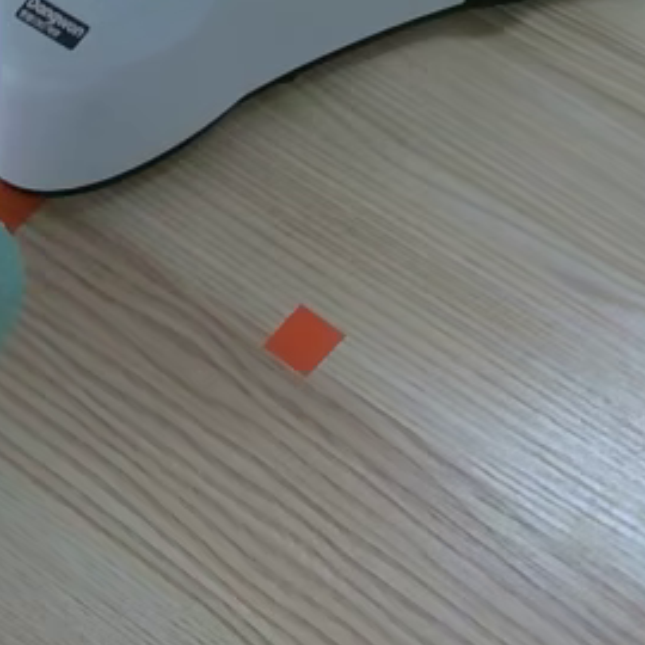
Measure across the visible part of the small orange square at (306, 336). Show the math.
True size ≈ 2.0 cm
Endpoints: (281, 362), (324, 319)
Apparent size = sqrt((324 - 281)^2 + (362 - 319)^2) = 61 px
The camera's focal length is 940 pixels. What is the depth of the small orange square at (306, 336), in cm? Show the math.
Distance from the camera = focal length * true size / apparent size = 940 * 2.0 / 61 = 30.8 cm
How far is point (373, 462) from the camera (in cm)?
29.5
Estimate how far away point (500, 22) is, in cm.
39.2
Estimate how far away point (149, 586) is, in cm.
27.0
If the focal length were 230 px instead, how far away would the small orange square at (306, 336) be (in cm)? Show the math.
Distance from the camera = focal length * true size / apparent size = 230 * 2.0 / 61 = 7.5 cm
